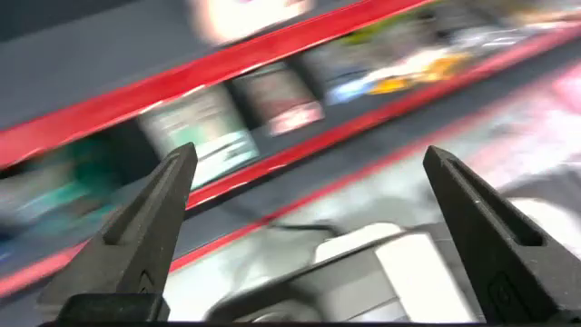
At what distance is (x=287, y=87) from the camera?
2.662ft

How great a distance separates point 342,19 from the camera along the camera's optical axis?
435 mm

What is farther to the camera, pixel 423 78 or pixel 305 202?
pixel 305 202

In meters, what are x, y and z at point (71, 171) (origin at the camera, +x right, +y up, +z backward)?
(-0.426, -0.004, -0.569)

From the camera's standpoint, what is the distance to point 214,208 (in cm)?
105.3

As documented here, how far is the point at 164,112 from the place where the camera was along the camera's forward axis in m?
0.672

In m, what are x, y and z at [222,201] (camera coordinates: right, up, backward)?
(-0.246, -0.115, -1.062)

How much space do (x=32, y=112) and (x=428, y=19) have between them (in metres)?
0.960

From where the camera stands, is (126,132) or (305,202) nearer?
(126,132)

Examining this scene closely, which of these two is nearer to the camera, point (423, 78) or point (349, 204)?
point (423, 78)

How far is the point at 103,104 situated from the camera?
0.362 m

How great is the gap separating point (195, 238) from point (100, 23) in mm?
741

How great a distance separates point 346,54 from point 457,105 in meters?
0.783

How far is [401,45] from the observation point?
2.850 feet

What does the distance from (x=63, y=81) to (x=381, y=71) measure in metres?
0.748

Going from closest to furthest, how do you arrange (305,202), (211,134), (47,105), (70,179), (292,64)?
(47,105)
(70,179)
(211,134)
(292,64)
(305,202)

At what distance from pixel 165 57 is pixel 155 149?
413 millimetres

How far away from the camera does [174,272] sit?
3.537 ft

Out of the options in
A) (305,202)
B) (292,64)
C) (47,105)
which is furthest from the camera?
(305,202)

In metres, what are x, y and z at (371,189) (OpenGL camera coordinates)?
(0.344, -0.088, -1.286)

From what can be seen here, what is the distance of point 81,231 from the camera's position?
66.2 centimetres

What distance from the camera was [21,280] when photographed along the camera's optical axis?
628mm

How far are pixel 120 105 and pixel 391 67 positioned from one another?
0.738 metres
